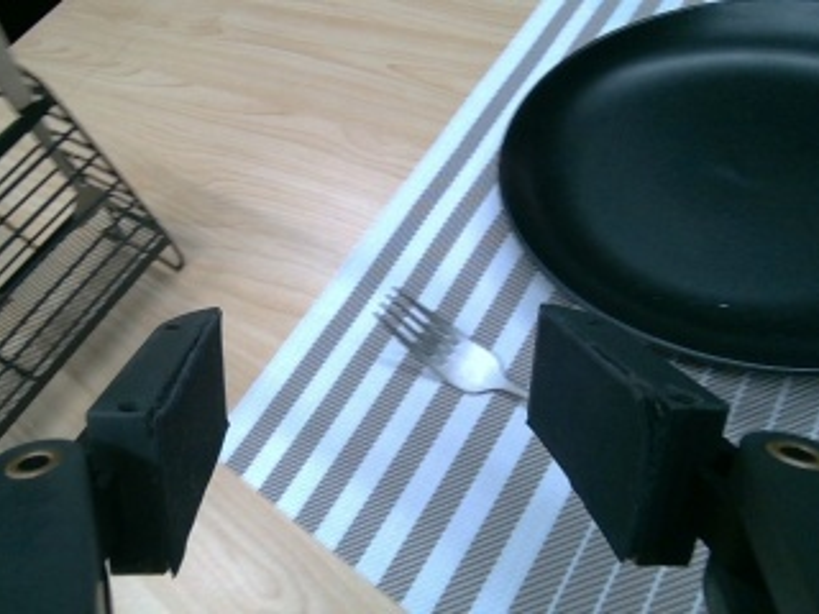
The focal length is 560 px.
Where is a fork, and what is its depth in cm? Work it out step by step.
Position in the image: (446, 349)
Edges: (380, 304), (507, 395)
Size in pixels = sqrt((507 - 380)**2 + (395 - 304)**2) = 156 px
Real size ~ 7.7 cm
Distance = focal length * real size / size in pixels = 560 * 7.7 / 156 = 27.6 cm
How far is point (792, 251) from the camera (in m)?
0.234
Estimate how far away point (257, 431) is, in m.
0.270
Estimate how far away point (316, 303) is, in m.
0.298
